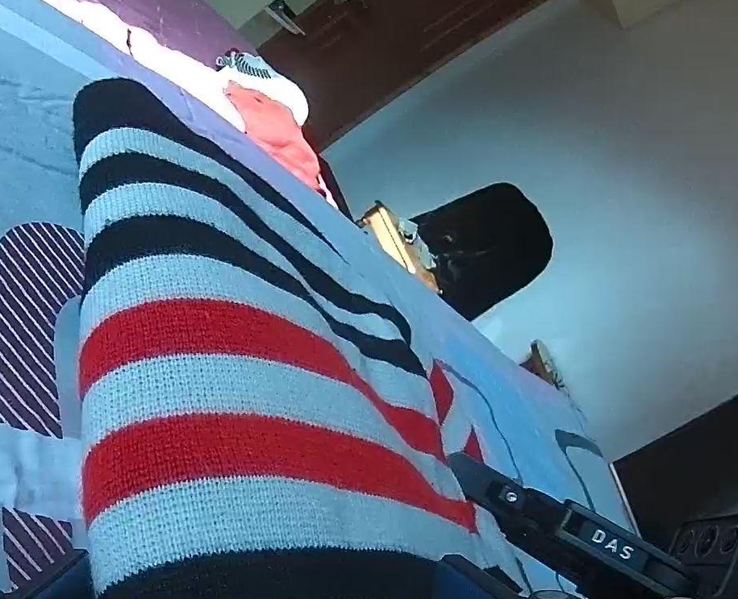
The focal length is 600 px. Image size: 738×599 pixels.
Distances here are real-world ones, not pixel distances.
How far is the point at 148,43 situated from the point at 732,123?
9.024 feet

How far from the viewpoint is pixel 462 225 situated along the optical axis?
9.752ft

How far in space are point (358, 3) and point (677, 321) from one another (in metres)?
2.28

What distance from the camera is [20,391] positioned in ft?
0.49

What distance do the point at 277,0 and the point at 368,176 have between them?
4.228 ft

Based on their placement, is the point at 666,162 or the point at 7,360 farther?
the point at 666,162

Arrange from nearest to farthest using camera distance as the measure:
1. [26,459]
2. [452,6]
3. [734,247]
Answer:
[26,459]
[734,247]
[452,6]

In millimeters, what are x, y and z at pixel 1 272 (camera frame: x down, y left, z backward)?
(-13, 114, -166)

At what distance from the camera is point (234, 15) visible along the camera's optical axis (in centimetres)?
246.6

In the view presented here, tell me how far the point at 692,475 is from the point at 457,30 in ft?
9.10

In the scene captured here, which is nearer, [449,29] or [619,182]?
[619,182]

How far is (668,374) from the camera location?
7.785 ft

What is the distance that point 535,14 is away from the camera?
11.302 ft

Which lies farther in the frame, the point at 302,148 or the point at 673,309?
the point at 673,309

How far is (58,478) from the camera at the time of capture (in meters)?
0.14

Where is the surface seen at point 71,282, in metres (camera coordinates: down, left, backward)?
(-0.009, 0.103, -0.194)

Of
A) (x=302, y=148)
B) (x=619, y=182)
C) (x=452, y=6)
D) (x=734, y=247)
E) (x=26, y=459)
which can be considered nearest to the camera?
(x=26, y=459)

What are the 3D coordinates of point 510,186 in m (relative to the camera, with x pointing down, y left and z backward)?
(-0.585, -0.721, -2.985)

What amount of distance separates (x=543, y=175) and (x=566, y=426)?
2.35 meters

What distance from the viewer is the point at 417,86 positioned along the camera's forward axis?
12.243 ft

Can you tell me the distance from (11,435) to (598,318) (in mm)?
2747

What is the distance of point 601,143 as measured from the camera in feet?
9.68

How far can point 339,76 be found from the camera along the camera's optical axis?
3.46 meters
